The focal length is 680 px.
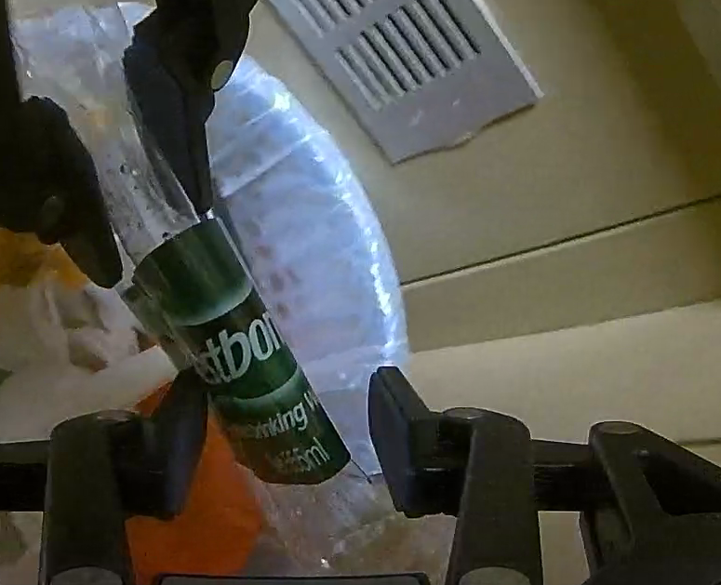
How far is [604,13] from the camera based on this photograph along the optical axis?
7.33 inches

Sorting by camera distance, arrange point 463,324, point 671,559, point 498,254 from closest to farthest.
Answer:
1. point 671,559
2. point 498,254
3. point 463,324

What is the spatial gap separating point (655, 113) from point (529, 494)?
16.1cm

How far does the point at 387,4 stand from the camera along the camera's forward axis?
0.220m

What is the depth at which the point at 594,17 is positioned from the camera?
188mm

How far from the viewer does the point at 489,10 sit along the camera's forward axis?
0.204 m

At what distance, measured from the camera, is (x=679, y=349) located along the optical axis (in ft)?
0.824

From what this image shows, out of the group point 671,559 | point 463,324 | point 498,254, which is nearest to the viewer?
point 671,559

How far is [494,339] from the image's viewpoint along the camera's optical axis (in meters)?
0.299

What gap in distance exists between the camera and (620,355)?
0.268 metres

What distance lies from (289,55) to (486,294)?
12.5 cm

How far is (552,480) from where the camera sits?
89 millimetres

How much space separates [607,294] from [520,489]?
19.2 centimetres

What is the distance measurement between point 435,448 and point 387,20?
17.0 centimetres

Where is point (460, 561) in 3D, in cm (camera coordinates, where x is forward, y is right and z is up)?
(6.5, 1.0, -2.7)

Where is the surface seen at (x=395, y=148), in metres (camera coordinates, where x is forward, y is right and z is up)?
(0.258, 0.014, 0.054)

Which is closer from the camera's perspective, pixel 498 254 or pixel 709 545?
pixel 709 545

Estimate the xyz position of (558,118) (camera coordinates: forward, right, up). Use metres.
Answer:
(0.217, 0.066, 0.056)

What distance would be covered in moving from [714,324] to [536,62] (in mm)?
118

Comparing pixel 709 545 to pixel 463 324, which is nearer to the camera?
pixel 709 545

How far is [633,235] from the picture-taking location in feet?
0.759

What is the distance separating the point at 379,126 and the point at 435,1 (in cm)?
5.8
